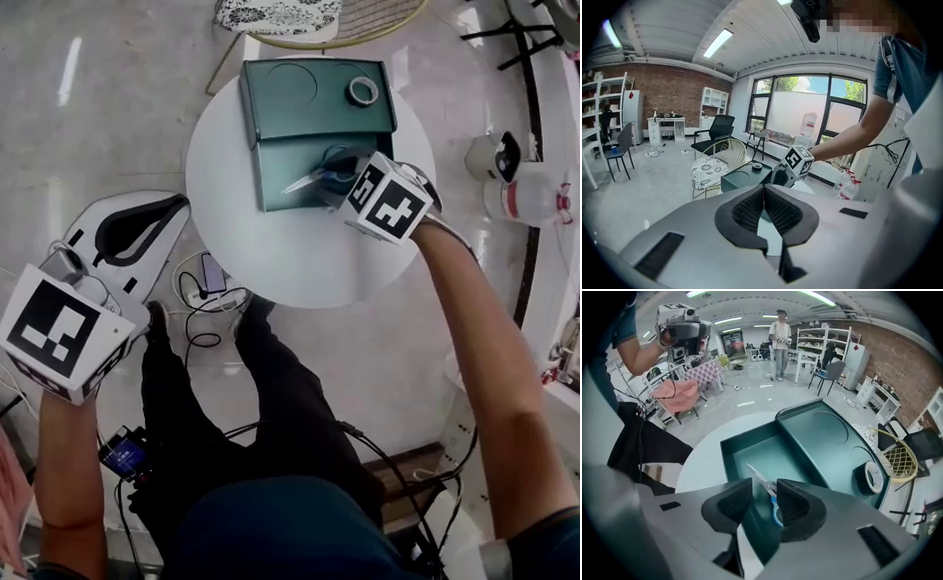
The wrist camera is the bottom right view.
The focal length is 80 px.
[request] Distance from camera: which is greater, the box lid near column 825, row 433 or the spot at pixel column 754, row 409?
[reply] The spot at pixel column 754, row 409 is further away.
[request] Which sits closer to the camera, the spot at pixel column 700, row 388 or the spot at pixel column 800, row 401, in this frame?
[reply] The spot at pixel column 800, row 401 is the nearer one.
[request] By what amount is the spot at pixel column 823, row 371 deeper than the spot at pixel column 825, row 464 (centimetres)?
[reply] Depth difference is 119 cm.
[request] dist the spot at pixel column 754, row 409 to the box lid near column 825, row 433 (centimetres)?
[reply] They're about 137 cm apart.
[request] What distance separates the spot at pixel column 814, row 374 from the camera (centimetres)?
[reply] About 150 cm from the camera.
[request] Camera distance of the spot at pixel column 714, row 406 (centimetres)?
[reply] Estimated at 151 cm.
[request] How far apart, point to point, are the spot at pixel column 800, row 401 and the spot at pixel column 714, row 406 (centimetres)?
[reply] Around 173 cm.
